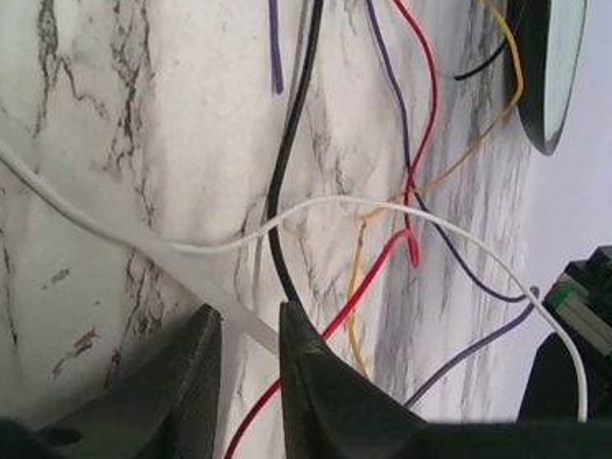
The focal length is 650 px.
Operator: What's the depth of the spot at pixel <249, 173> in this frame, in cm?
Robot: Somewhere near 16 cm.
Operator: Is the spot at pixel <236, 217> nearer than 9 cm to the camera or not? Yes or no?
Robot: no
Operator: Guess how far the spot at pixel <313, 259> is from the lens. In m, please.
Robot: Estimated at 0.20 m.
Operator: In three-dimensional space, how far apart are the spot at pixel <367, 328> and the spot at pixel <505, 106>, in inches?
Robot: Roughly 10 in.
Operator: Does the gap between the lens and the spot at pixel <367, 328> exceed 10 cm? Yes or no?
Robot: yes
